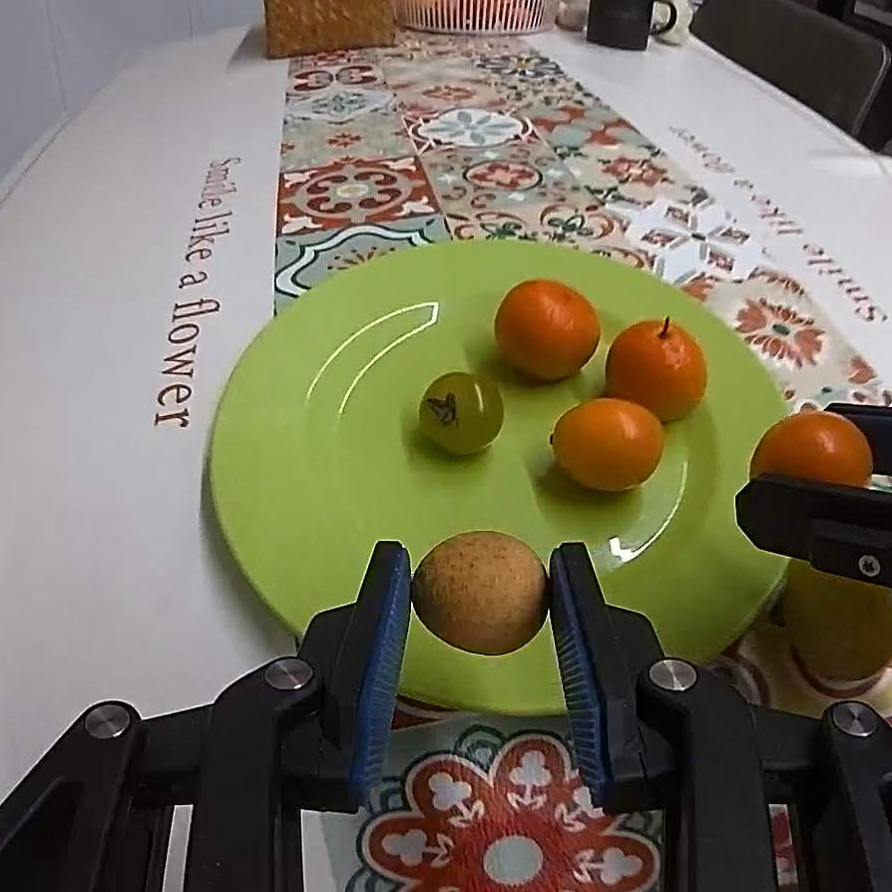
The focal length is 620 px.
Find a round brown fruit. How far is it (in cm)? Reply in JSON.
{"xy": [479, 591], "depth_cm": 10.9}
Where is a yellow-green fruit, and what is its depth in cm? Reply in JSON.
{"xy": [836, 621], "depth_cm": 14.9}
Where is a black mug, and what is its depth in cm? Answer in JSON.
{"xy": [622, 10], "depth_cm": 65.1}
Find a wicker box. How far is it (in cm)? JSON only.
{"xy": [327, 7], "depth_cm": 59.5}
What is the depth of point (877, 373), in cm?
27.6
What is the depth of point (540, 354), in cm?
23.1
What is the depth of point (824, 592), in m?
0.15
